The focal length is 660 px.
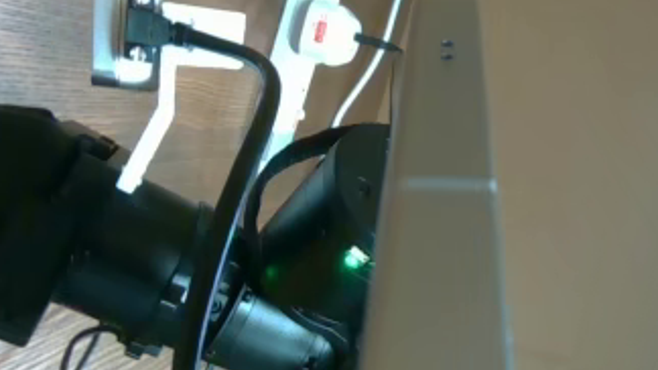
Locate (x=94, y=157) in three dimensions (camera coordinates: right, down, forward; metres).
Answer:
(-0.079, -0.009, 0.244)

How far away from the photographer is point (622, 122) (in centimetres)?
85.9

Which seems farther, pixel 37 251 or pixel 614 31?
pixel 614 31

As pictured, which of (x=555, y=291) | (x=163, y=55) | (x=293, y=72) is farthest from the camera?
(x=555, y=291)

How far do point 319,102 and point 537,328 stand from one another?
473mm

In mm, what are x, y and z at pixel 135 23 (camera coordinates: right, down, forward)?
(-64, -54, 240)

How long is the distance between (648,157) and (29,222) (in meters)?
0.822

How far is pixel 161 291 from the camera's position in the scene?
247mm

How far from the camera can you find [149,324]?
0.251 metres

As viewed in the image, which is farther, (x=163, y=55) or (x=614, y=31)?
(x=614, y=31)

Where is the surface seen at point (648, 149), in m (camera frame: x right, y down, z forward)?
(0.439, -0.051, 0.852)

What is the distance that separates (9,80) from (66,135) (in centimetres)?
11.4

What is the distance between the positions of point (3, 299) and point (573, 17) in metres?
0.822

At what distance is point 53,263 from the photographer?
0.227 m

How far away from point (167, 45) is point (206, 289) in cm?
8.7

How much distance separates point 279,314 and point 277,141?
351mm

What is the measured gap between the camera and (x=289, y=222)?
23.7 centimetres

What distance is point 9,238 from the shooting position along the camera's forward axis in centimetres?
22.8

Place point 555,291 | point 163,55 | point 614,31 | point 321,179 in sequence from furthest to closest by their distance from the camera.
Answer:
1. point 555,291
2. point 614,31
3. point 163,55
4. point 321,179

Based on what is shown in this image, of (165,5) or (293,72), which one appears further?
(293,72)

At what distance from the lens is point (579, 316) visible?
901mm

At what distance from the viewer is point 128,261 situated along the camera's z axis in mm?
243

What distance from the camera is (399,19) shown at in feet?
2.902
